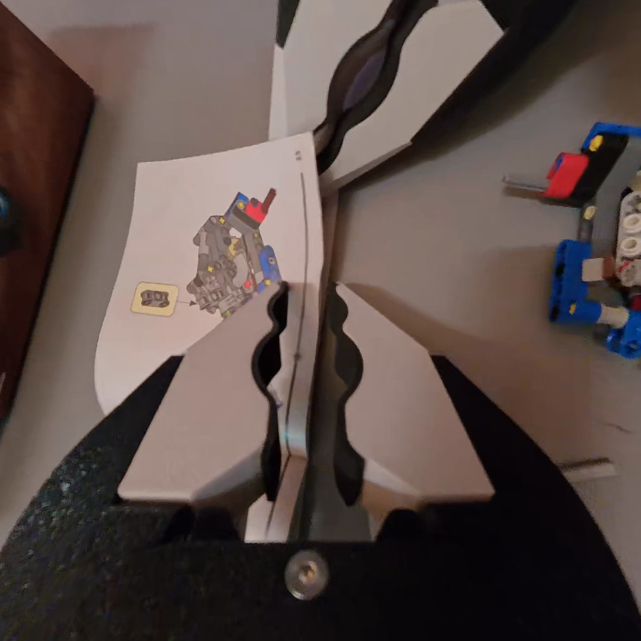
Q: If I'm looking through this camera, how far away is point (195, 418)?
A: 77 mm
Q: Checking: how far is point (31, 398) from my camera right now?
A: 188 mm
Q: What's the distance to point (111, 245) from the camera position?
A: 193 mm
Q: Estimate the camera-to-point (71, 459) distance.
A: 67 mm
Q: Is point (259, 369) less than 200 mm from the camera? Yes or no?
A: yes
